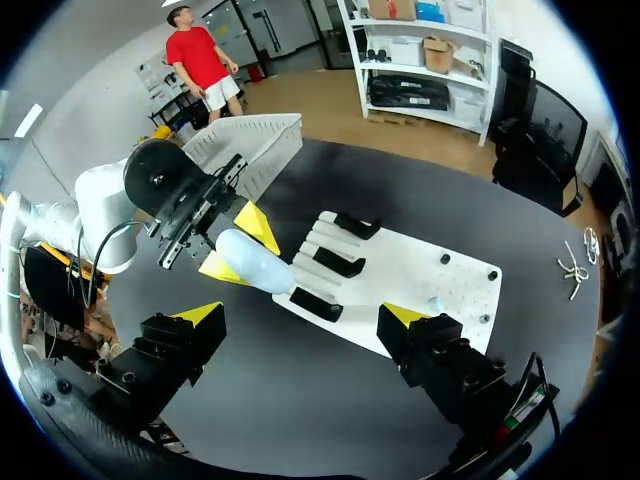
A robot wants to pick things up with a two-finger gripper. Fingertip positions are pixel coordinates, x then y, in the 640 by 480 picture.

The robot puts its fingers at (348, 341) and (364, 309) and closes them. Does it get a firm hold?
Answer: No

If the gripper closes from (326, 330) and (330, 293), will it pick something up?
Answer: Yes

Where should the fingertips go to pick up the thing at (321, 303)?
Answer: [[310, 322], [327, 293]]

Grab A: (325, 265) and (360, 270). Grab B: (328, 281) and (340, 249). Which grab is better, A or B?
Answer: B

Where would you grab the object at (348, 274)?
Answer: [[333, 281], [346, 253]]

